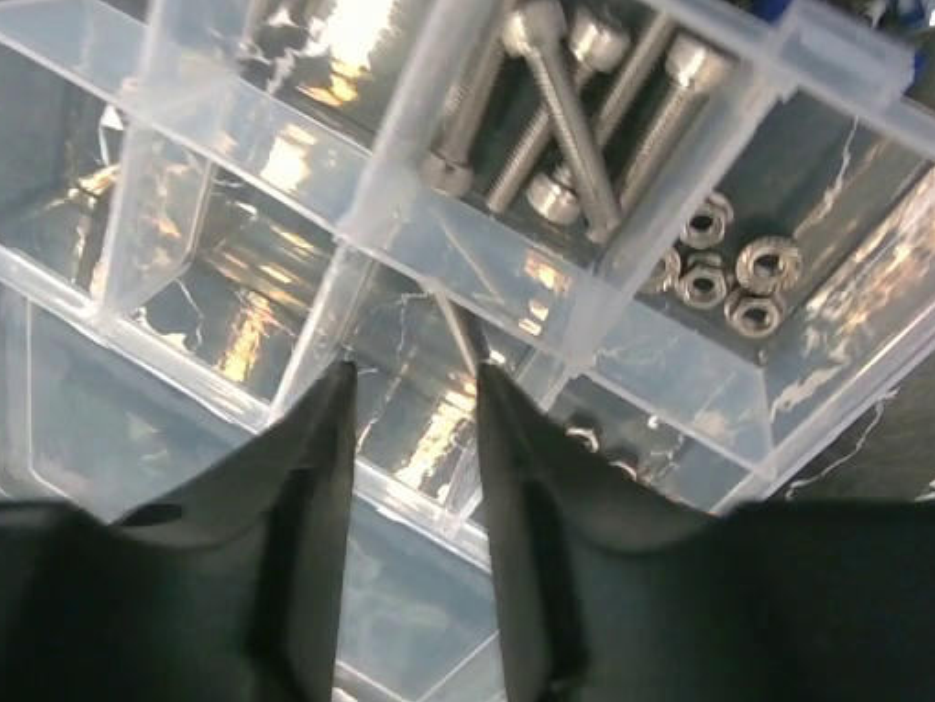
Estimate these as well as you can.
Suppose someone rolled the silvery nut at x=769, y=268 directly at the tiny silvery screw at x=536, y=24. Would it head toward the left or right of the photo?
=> left
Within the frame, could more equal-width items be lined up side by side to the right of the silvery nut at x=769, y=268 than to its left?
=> no
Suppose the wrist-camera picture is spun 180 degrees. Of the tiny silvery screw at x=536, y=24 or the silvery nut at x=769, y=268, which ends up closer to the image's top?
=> the silvery nut
